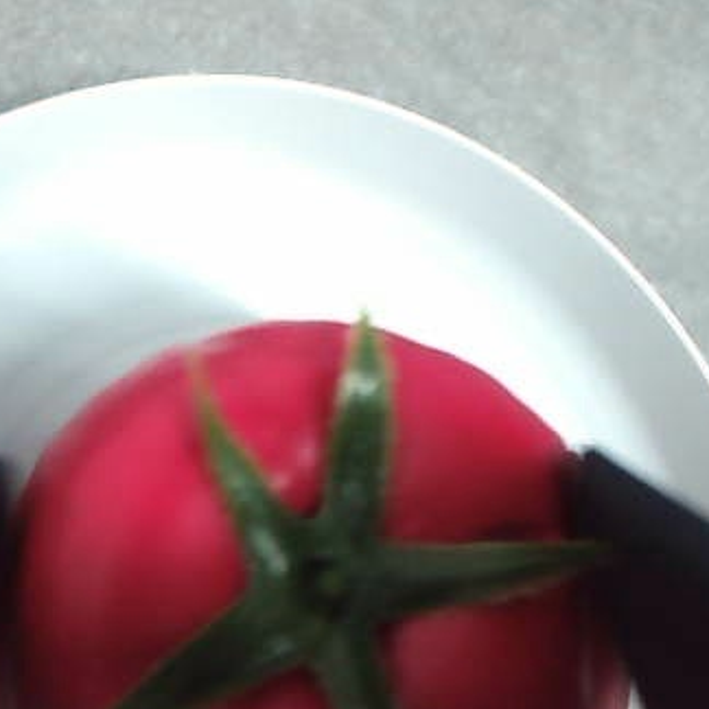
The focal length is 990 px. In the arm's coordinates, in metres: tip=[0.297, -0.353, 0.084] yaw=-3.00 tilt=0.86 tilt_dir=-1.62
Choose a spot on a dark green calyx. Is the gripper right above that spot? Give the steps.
Dark green calyx: pixel (329, 567)
Spot straight below the gripper: (304, 478)
Gap right in the image ~ -0.001 m
Gap up in the image ~ -0.013 m
Image right, in the arm's axes = (cos(yaw), sin(yaw)) = (cos(-3.00), sin(-3.00)) = (-0.990, -0.141)
Image up, in the arm's axes = (-sin(yaw), cos(yaw)) = (0.141, -0.990)
Move = gap right * image right + gap up * image up = -0.001 * (-0.990, -0.141) + (-0.013) * (0.141, -0.990) = (-0.001, 0.013) m
Target = tip + move = (0.297, -0.353) + (-0.001, 0.013) = (0.296, -0.340) m
Length of the move = sqrt((-0.001)**2 + 0.013**2) = 0.013 m
Lined up (within 0.02 m)? 0.013 < 0.02, so yes
